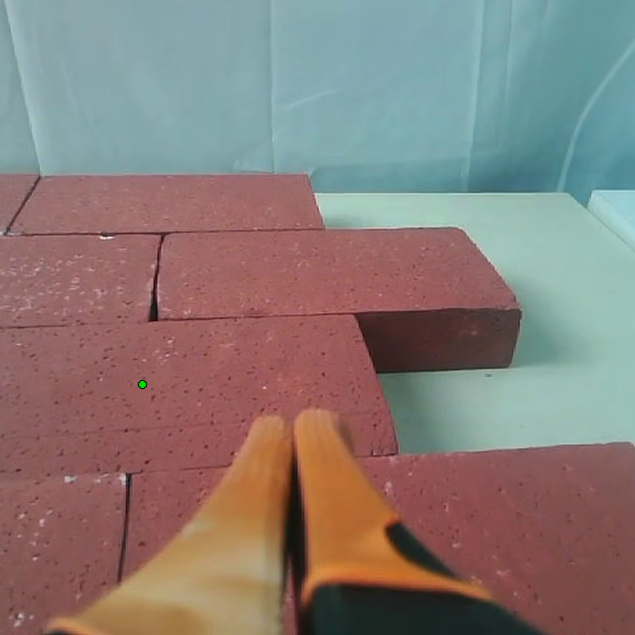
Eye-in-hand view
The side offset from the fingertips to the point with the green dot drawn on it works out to 0.080 m left.
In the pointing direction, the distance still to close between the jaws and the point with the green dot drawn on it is 0.202 m.
